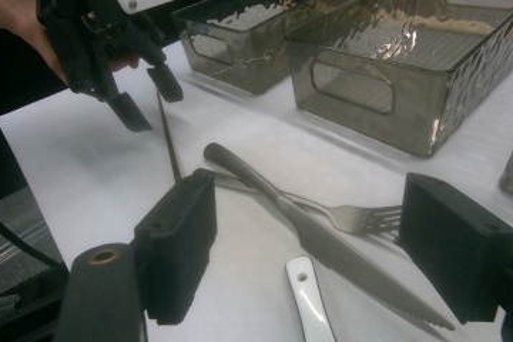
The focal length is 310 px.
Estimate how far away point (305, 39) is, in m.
0.30
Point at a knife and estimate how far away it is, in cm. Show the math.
Position in the image: (324, 244)
Edge pixels: (316, 256), (334, 233)
Apparent span = √((334 - 316)² + (256 - 233)²) = 29 px
Real span ≈ 2.0 cm
Depth = focal length × real span / apparent span = 310 × 2.0 / 29 = 21.4 cm
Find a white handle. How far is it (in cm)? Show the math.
Position in the image: (299, 268)
Edge pixels: (298, 304), (320, 298)
Apparent span = √((320 - 298)² + (304 - 298)²) = 23 px
Real span ≈ 1.3 cm
Depth = focal length × real span / apparent span = 310 × 1.3 / 23 = 17.5 cm
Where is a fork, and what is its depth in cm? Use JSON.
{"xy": [356, 220], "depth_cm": 21.8}
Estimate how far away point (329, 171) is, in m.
0.26
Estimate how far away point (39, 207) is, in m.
0.28
